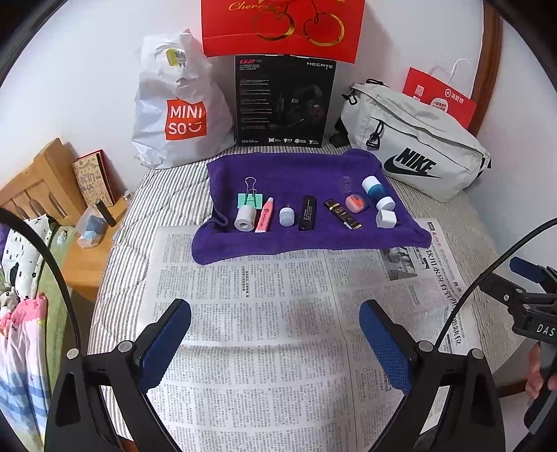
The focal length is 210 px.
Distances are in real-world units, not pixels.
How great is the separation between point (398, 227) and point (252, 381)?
30.7 centimetres

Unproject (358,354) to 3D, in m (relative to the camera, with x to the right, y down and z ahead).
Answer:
(0.103, 0.140, 0.225)

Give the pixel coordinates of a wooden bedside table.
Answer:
[82,253]

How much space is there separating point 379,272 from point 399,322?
85 mm

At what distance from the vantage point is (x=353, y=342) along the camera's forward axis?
0.767ft

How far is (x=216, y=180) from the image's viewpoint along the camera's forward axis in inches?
14.05

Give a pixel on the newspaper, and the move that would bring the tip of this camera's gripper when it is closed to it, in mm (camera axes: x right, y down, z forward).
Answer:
[278, 330], offset (4, 74, 116)

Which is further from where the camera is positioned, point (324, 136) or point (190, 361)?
point (324, 136)

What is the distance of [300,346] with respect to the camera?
233mm

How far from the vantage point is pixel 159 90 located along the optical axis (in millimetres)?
277

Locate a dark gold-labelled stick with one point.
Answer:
(343, 214)

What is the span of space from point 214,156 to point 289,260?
320 mm

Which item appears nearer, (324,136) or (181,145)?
(181,145)

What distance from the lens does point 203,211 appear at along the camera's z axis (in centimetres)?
36.2

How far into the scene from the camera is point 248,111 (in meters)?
0.411

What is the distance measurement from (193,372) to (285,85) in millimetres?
523

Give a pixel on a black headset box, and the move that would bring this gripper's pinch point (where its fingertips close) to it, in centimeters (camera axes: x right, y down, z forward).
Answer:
[284, 101], offset (2.0, -34.2, 26.5)

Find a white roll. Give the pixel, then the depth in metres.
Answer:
[243, 218], 0.311 metres

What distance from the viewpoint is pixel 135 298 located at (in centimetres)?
25.9

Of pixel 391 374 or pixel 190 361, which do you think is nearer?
pixel 391 374

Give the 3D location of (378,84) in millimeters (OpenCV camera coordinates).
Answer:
(243, -372, 360)

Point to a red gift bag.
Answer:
[282,27]

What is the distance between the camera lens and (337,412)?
0.603 ft
